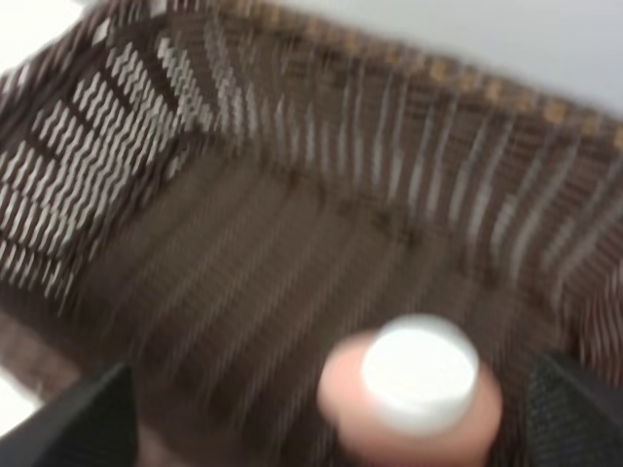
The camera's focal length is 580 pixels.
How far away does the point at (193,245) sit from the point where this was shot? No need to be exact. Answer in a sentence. It's roughly 14 inches from the lens.
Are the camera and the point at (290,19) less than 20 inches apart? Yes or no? yes
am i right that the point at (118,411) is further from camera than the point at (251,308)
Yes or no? no
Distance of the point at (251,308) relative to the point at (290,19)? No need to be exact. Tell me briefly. 6 inches or so.
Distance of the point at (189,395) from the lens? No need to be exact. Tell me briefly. 12 inches from the camera.
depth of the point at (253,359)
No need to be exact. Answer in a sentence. That's 12 inches.
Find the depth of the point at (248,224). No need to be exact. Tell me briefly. 14 inches.
